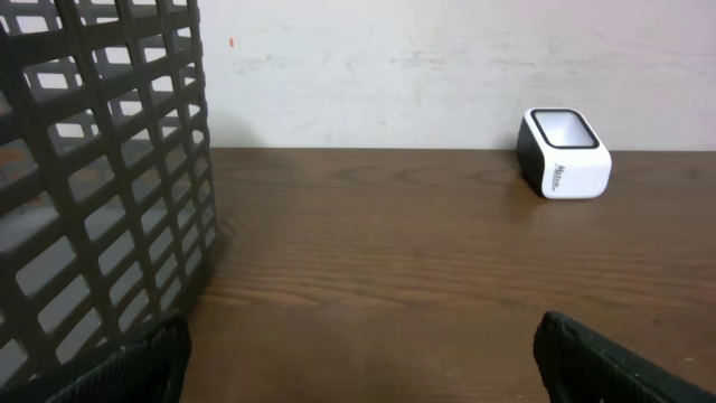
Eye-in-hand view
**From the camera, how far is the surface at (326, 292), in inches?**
13.3

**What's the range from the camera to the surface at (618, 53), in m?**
0.533

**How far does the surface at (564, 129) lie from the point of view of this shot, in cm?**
48.5

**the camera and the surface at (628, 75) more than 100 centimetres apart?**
no

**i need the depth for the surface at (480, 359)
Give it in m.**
0.278

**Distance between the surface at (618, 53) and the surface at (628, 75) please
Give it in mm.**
42

